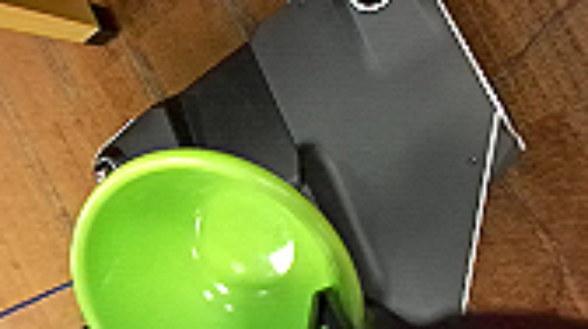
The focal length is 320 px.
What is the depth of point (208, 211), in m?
0.161
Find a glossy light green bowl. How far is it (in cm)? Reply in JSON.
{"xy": [208, 250], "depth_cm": 16.7}
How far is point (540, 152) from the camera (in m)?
0.596
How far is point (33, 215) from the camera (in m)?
1.173
